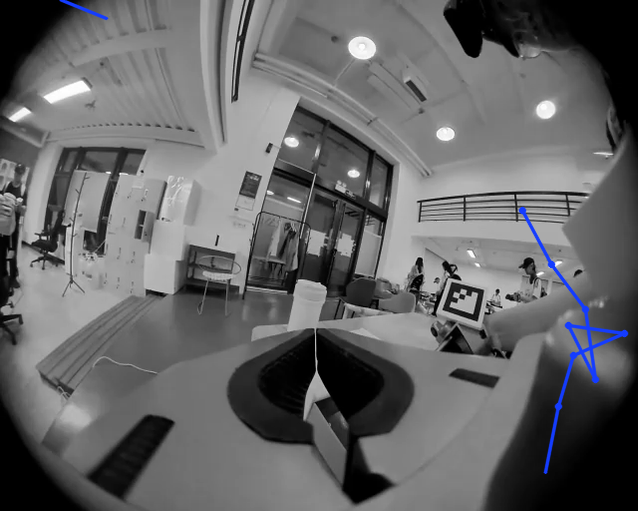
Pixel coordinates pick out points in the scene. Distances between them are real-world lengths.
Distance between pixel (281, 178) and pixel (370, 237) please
9.2 feet
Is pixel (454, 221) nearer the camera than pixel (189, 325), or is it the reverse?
pixel (189, 325)
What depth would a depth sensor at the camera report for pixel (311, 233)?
10.8 feet
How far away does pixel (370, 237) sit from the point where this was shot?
13.6 feet
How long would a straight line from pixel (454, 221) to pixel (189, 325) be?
19.6 feet
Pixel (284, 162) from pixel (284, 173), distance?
0.8 feet
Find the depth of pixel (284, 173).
9.3 feet
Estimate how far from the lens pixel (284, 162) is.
9.1 feet
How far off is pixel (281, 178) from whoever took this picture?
9.3 feet
